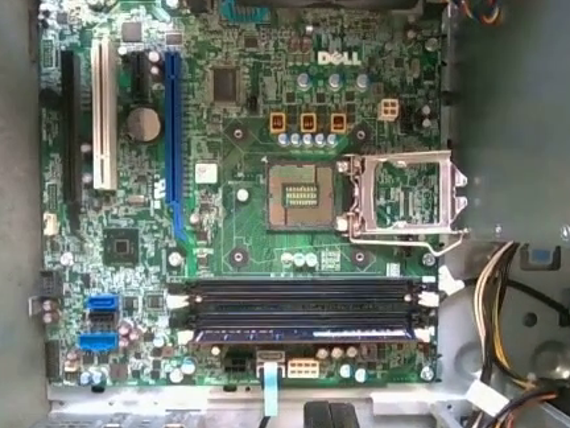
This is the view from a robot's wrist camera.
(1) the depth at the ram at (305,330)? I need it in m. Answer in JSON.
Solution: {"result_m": 0.306}
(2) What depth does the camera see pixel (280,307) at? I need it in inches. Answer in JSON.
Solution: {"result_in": 12.4}
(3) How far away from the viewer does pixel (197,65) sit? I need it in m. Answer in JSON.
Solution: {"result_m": 0.323}
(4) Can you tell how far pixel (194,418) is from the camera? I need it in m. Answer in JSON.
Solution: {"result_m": 0.321}
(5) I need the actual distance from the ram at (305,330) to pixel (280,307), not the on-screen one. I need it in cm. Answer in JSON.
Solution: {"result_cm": 2.2}
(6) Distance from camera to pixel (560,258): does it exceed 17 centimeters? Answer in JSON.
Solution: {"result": true}
